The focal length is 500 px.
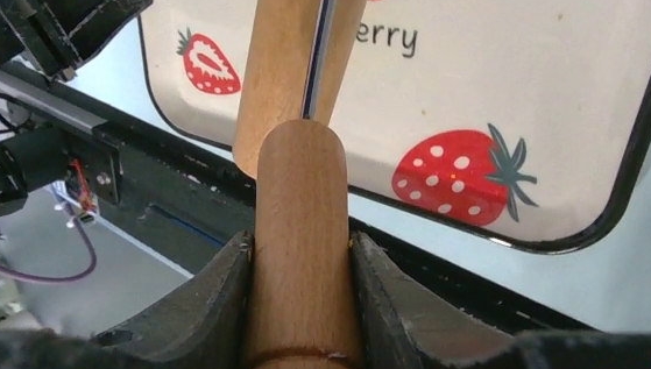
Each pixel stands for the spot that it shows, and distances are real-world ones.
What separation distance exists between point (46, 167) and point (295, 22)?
0.457m

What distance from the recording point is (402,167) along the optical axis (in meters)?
0.331

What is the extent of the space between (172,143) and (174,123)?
39mm

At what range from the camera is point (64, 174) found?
55.3cm

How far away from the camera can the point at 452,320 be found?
0.272 feet

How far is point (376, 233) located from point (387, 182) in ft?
0.150

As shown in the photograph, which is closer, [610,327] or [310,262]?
[310,262]

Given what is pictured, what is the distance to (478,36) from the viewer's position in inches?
10.70

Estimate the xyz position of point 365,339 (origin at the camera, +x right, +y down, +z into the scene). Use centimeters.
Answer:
(0.9, 3.5, 11.3)

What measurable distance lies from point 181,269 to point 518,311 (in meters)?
0.342

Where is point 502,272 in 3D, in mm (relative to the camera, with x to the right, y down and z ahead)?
(113, 57, 325)

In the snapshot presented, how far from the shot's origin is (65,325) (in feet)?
2.616

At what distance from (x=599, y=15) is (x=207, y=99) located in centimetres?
27.9

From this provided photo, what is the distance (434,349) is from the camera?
6.5 cm

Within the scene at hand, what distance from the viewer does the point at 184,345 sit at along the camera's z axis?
0.224 feet

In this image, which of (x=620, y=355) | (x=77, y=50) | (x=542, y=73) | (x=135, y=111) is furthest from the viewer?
(x=135, y=111)

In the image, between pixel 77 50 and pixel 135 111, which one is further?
pixel 135 111

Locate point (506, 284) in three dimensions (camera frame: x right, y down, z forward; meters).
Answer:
(0.116, 0.065, 0.328)

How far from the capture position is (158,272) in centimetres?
55.9

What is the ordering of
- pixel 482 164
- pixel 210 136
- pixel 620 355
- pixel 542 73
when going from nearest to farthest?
pixel 620 355 < pixel 542 73 < pixel 482 164 < pixel 210 136

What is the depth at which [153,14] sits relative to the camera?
39.6 cm

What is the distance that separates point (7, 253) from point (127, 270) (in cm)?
36.6

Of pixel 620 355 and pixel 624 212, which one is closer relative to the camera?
pixel 620 355
